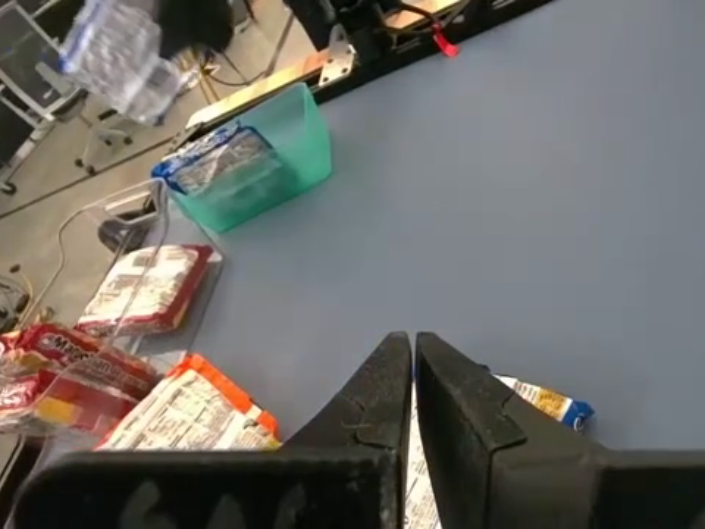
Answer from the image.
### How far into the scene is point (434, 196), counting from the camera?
43.2 cm

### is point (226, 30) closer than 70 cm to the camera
Yes

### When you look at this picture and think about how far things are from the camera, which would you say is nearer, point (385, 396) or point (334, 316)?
Point (385, 396)

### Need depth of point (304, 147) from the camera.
51.0 cm

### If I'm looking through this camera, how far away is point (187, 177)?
51.7 cm

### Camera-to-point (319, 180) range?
53.6 cm

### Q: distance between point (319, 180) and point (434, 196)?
15.6 cm

